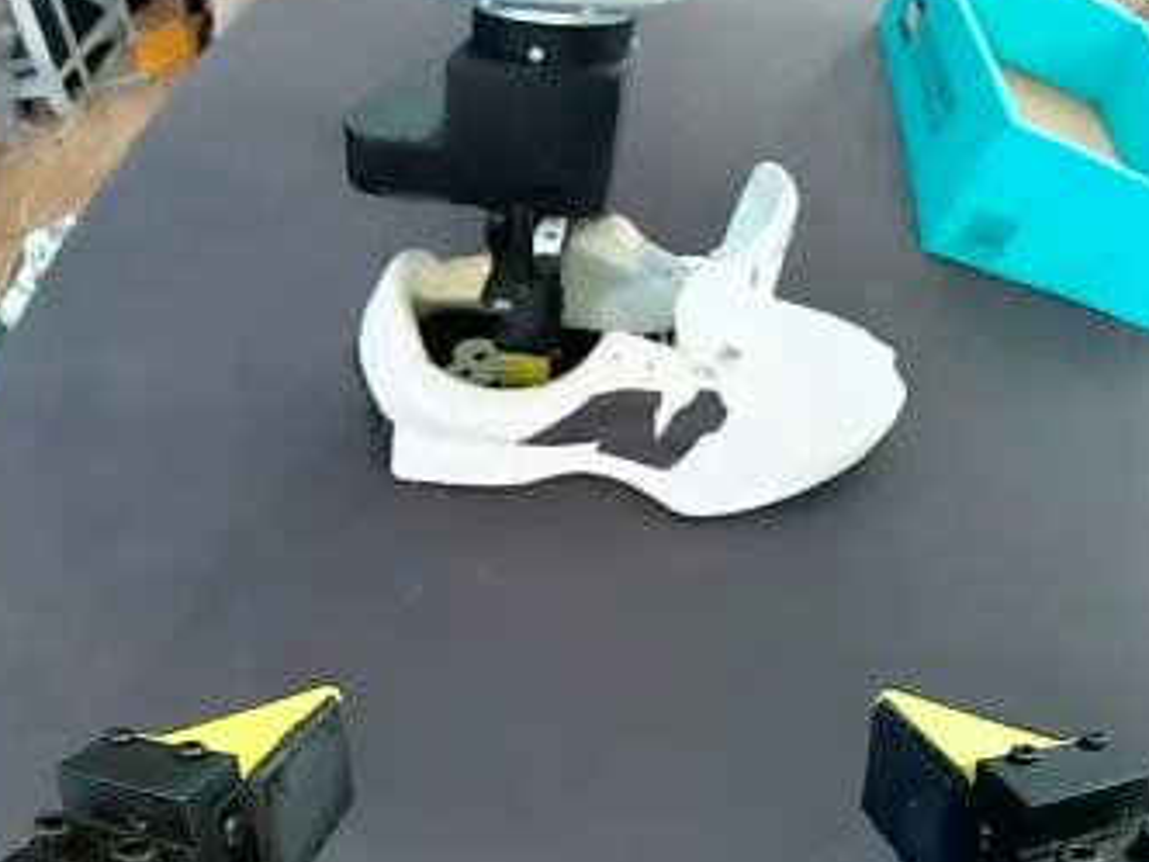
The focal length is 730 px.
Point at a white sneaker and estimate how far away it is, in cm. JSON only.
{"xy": [756, 399], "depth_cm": 34.9}
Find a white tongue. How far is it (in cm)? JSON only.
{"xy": [725, 299], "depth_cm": 30.4}
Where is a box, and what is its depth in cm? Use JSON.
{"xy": [1071, 174], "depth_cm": 40.1}
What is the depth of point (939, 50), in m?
0.495
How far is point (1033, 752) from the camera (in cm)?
7.4
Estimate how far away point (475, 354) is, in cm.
35.7
